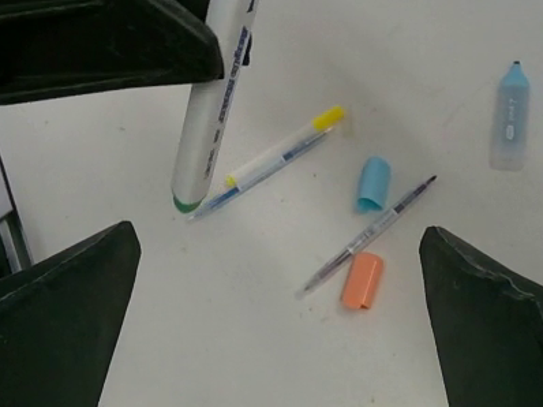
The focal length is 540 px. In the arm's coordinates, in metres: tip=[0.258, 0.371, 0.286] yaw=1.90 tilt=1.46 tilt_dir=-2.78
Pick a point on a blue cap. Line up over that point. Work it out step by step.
Blue cap: at (374, 182)
Going straight down, the gripper lands at: (397, 404)
Offset right in the image ≈ -0.001 m
Offset up in the image ≈ 0.162 m
Image right, in the arm's axes = (cos(yaw), sin(yaw)) = (cos(1.90), sin(1.90)) = (-0.323, 0.946)
Image up, in the arm's axes = (-sin(yaw), cos(yaw)) = (-0.946, -0.323)
Move = offset right × image right + offset up × image up = -0.001 × (-0.323, 0.946) + 0.162 × (-0.946, -0.323) = (-0.153, -0.053) m
Goal = tip + move = (0.258, 0.371) + (-0.153, -0.053) = (0.105, 0.318) m
Distance to move = √((-0.153)² + (-0.053)²) = 0.162 m
Lined up to begin with (within 0.02 m)? 0.162 ≥ 0.02, so no
